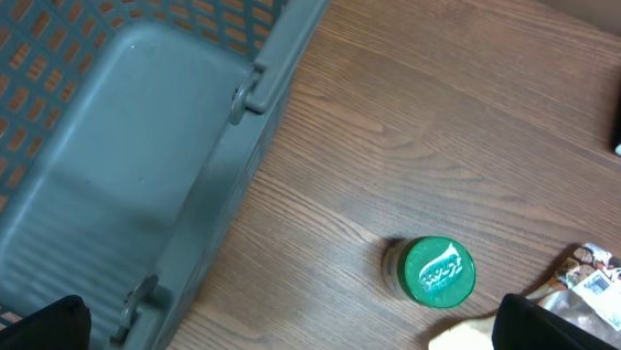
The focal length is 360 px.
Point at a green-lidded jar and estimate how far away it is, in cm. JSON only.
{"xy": [427, 262], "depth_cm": 32.6}
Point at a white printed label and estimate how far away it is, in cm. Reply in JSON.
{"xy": [601, 294], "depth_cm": 38.9}
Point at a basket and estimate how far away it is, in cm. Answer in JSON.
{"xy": [108, 93], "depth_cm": 44.2}
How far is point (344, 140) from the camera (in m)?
0.438
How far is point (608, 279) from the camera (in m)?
0.389
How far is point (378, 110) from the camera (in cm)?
44.4
